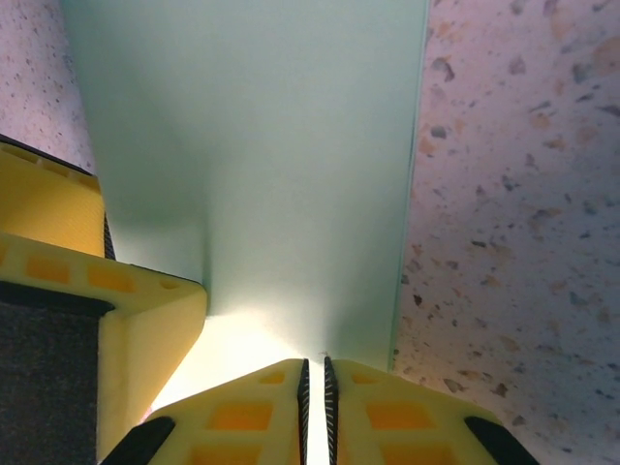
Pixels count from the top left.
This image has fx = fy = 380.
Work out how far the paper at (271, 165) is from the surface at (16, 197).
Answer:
roughly 8.7 centimeters
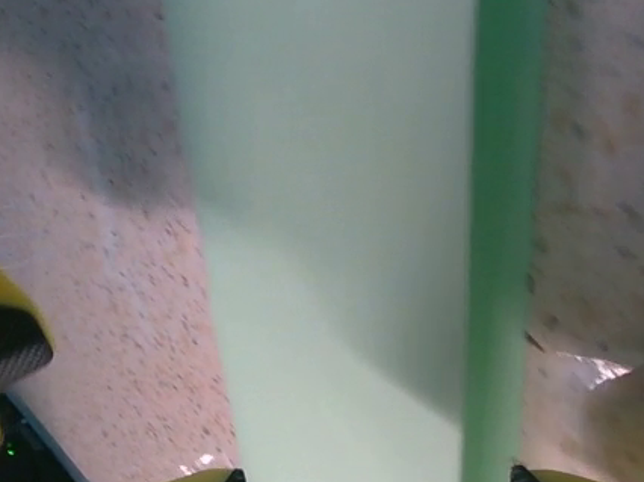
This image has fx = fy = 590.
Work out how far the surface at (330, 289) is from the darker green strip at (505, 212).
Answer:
roughly 5.1 centimeters
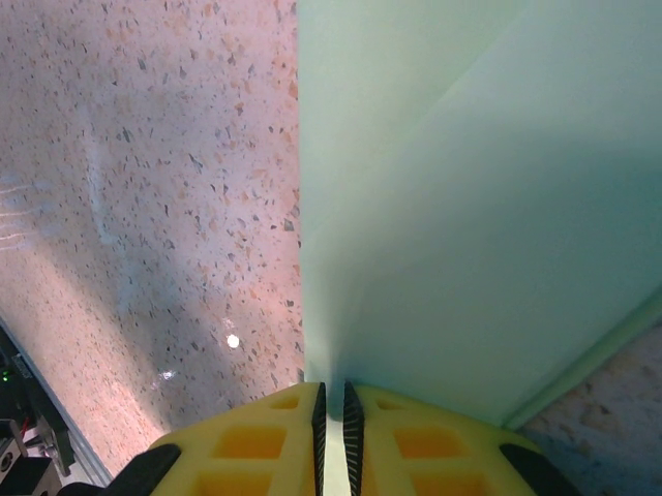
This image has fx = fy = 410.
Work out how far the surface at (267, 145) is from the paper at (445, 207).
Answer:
roughly 4.3 centimeters
